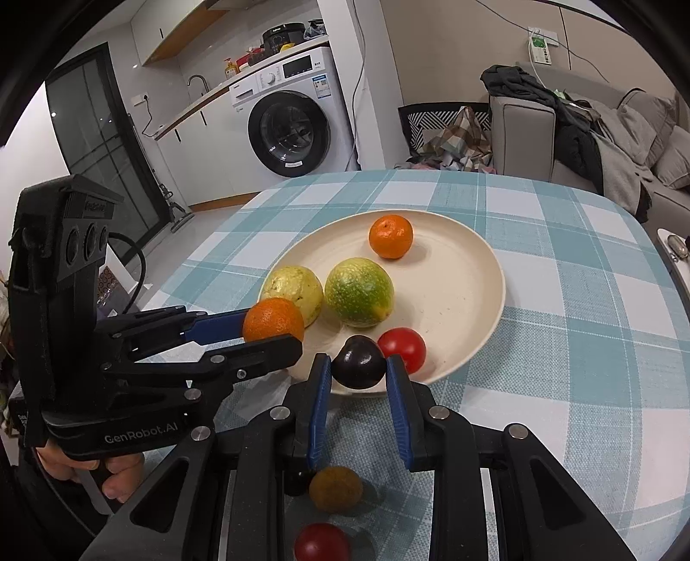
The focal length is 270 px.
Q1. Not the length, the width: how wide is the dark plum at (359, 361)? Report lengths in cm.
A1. 2.3 centimeters

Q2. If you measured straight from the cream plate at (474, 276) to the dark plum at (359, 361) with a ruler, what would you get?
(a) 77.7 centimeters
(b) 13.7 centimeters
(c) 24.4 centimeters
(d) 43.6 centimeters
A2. b

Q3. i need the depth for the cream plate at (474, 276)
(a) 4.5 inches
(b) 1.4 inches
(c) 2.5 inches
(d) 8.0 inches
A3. d

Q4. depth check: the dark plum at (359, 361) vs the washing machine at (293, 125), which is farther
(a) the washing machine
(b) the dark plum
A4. a

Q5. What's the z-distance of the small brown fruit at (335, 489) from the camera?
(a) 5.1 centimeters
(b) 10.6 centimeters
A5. b

